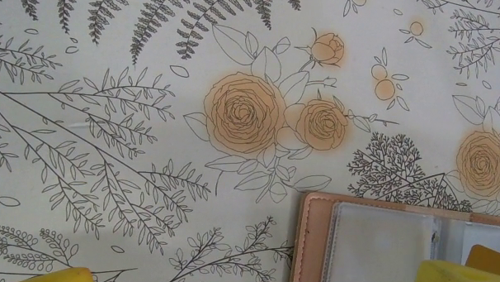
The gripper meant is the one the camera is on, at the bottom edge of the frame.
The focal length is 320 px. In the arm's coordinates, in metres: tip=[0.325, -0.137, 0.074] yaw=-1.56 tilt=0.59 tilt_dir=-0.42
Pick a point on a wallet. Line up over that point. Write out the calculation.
Wallet: pixel (361, 248)
Where the gripper would land: (219, 246)
Error right in the picture ~ 0.075 m
Error up in the picture ~ -0.006 m
Picture right, in the arm's axes = (cos(yaw), sin(yaw)) = (cos(-1.56), sin(-1.56)) = (0.011, -1.000)
Picture up, in the arm's axes = (-sin(yaw), cos(yaw)) = (1.000, 0.011)
Move = error right * picture right + error up * picture up = 0.075 * (0.011, -1.000) + (-0.006) * (1.000, 0.011) = (-0.005, -0.075) m
New position = tip + move = (0.325, -0.137) + (-0.005, -0.075) = (0.320, -0.212) m
Distance to move = sqrt((-0.005)**2 + (-0.075)**2) = 0.075 m
Lined up already (within 0.02 m)? 0.075 >= 0.02, so no
